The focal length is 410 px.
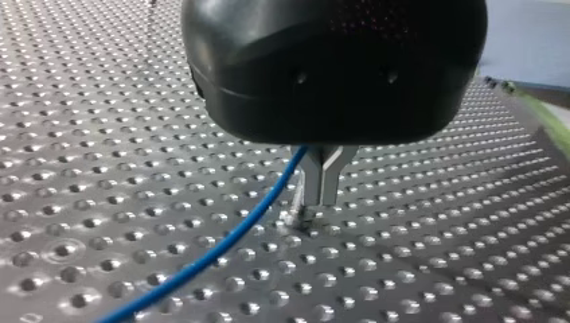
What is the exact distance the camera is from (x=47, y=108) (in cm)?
26.6

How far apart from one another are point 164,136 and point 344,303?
0.532ft

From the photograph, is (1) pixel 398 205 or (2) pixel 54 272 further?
(1) pixel 398 205

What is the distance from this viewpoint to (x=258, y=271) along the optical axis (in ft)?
0.617

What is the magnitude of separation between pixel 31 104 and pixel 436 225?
0.271 m

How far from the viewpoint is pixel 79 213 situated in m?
0.192

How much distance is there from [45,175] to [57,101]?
0.090m

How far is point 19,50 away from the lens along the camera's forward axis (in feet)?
1.094

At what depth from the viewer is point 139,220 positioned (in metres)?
0.197

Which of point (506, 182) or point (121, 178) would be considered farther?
point (506, 182)

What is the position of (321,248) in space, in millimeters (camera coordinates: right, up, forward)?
(17, -39, 213)

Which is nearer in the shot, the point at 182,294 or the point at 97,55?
the point at 182,294

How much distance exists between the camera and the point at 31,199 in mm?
192

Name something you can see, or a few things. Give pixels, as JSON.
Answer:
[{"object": "blue cable", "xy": [222, 245]}]

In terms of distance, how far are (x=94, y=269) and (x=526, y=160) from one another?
0.390 metres

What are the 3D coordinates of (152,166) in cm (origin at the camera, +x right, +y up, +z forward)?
(-8.1, 0.5, 24.2)

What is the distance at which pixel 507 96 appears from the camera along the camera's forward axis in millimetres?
624

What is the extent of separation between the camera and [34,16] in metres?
0.409
